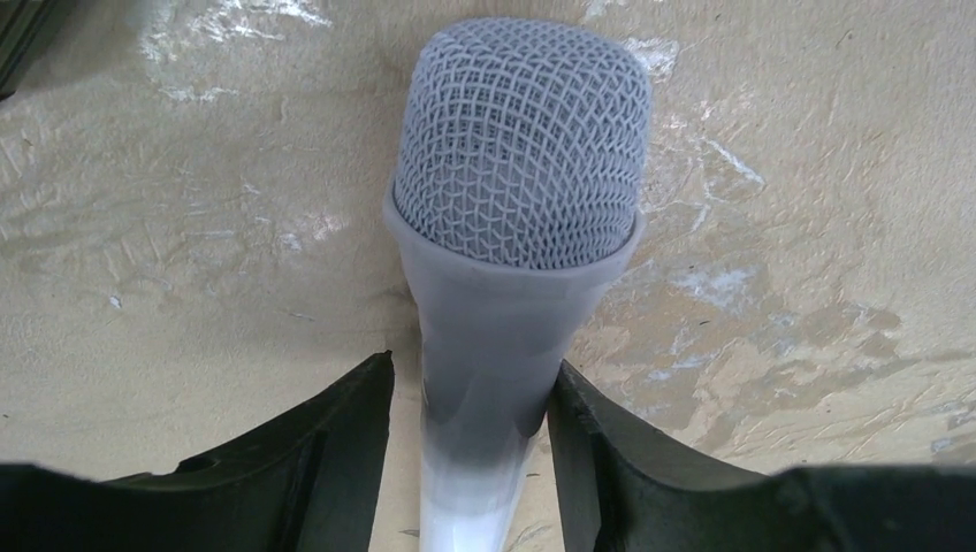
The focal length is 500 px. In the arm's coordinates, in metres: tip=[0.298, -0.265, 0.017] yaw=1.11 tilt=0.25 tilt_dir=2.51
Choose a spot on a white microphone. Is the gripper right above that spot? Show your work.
White microphone: pixel (513, 219)
Where the gripper would land: (469, 361)
Offset right in the image ≈ 0.010 m
Offset up in the image ≈ 0.059 m
Image right, in the arm's axes = (cos(yaw), sin(yaw)) = (cos(1.11), sin(1.11)) = (0.445, 0.896)
Image up, in the arm's axes = (-sin(yaw), cos(yaw)) = (-0.896, 0.445)
Move = offset right × image right + offset up × image up = 0.010 × (0.445, 0.896) + 0.059 × (-0.896, 0.445) = (-0.048, 0.035) m
Target = tip + move = (0.298, -0.265) + (-0.048, 0.035) = (0.250, -0.230) m
Length of the move = √((-0.048)² + 0.035²) = 0.059 m
Lined up (within 0.02 m)? 0.059 ≥ 0.02, so no
